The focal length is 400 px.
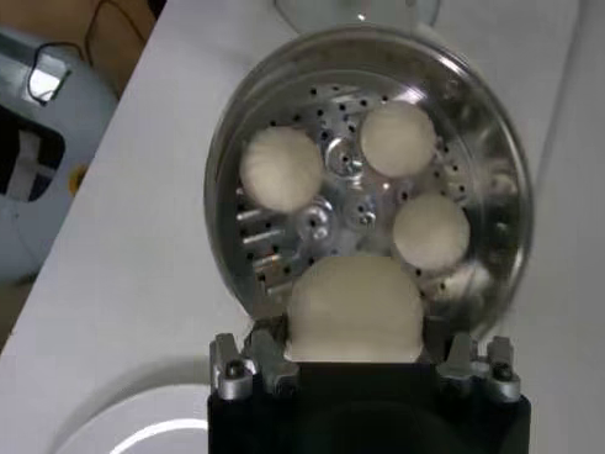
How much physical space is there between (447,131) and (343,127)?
0.110 metres

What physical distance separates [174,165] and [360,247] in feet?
0.870

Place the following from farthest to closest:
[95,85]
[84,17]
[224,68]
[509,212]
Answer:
[84,17], [95,85], [224,68], [509,212]

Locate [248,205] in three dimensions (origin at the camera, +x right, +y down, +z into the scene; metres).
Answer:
(-0.050, -0.020, 0.384)

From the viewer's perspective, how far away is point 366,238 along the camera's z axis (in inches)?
15.90

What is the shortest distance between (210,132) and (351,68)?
0.709 ft

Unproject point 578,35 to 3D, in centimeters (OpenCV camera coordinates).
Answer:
(47.5, -33.0, 65.2)

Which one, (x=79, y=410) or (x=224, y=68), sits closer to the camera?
(x=79, y=410)

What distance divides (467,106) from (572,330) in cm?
30.8

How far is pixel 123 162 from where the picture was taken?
510mm

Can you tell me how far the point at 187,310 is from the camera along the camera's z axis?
0.505 meters

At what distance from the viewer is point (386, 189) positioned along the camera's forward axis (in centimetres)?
40.5

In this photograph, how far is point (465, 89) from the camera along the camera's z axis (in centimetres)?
36.6

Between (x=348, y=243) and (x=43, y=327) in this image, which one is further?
(x=43, y=327)

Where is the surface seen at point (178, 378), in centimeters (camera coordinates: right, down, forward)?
(-14.8, 18.1, 49.6)

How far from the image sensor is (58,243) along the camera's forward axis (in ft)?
1.608

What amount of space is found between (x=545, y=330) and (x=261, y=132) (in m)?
0.440

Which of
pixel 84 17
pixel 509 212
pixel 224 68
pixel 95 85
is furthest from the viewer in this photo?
pixel 84 17

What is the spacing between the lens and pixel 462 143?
40.5 cm

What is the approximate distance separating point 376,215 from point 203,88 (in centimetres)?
29.4

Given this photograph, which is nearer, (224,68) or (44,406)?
(44,406)

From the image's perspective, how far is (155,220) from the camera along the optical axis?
1.671 ft

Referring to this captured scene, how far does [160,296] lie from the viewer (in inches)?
19.74
